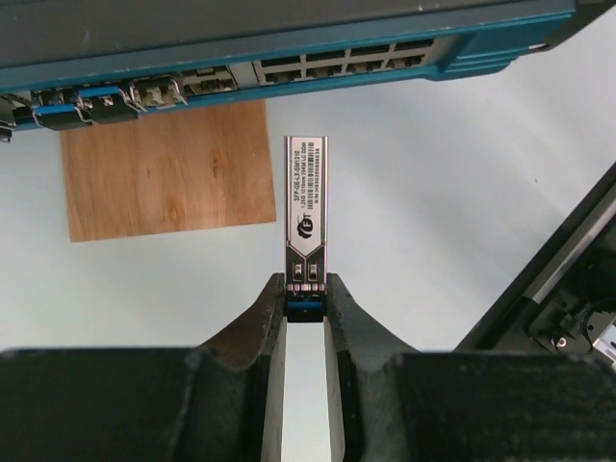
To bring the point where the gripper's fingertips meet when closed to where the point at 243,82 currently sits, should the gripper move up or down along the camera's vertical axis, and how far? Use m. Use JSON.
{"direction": "up", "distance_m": 0.070}

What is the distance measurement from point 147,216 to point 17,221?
145mm

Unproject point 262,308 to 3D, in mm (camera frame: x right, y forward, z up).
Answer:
(-13, 102, -20)

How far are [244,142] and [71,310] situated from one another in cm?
26.2

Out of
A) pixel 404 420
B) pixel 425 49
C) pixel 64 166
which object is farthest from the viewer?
pixel 64 166

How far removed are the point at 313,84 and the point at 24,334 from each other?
1.453 ft

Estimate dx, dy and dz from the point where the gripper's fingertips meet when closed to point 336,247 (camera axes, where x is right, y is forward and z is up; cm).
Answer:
(2.9, 26.4, 0.3)

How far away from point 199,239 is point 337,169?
168 millimetres

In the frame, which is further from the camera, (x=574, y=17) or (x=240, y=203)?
(x=240, y=203)

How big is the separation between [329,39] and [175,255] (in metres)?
0.350

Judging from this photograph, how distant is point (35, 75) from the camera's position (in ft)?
0.330

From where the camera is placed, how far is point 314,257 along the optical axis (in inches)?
4.48

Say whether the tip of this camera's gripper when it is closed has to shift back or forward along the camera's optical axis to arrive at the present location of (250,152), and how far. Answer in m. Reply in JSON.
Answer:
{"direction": "forward", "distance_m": 0.251}

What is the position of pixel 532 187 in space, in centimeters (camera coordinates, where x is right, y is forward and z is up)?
(25.0, 42.1, 5.3)

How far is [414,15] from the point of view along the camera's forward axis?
0.330 feet

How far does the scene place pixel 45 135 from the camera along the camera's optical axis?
1.313 feet

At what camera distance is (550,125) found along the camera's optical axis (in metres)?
0.419

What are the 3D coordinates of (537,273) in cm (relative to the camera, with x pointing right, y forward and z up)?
(25.8, 42.5, -4.5)

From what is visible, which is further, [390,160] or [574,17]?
[390,160]

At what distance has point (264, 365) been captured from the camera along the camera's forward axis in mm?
62

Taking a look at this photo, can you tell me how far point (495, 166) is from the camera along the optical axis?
1.372ft

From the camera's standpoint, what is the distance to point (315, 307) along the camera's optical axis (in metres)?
0.120

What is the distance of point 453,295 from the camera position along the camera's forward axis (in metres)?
0.420

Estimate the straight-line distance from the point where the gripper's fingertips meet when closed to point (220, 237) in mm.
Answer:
276

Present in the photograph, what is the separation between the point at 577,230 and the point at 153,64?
474 millimetres

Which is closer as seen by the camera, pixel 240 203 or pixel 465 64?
pixel 465 64

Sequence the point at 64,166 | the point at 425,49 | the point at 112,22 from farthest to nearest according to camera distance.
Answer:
the point at 64,166
the point at 425,49
the point at 112,22
